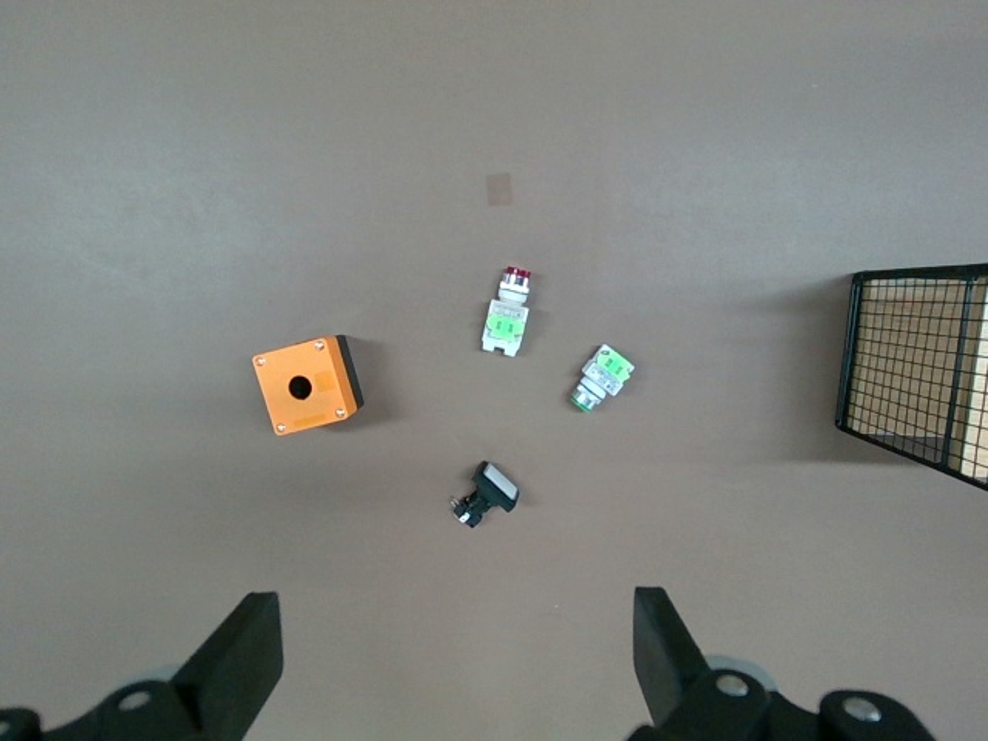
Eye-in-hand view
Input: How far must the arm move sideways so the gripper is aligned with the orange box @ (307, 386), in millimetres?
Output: 168 mm left
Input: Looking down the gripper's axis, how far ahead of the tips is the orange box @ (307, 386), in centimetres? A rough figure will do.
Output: 39 cm
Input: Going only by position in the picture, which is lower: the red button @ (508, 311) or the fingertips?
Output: The fingertips
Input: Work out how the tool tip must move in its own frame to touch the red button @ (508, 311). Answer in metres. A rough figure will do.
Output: 0.02 m right, 0.09 m up, 0.41 m forward
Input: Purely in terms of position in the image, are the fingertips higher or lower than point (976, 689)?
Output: Higher
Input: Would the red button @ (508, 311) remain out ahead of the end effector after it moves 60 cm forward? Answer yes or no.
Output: No
